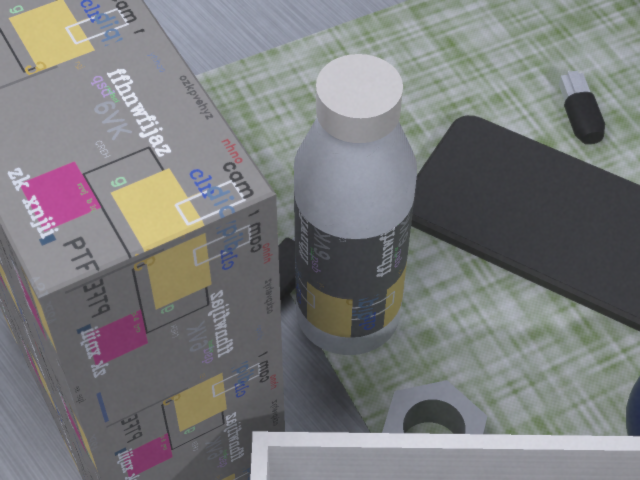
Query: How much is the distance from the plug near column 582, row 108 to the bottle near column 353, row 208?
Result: 0.197 metres.
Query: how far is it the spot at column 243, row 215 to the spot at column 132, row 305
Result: 0.036 metres.
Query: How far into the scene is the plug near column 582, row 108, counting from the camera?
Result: 0.582 metres.
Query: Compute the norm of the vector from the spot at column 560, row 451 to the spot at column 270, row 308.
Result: 0.102 metres.
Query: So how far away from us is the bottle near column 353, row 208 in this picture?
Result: 0.431 metres.
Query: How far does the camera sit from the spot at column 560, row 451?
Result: 0.360 metres.
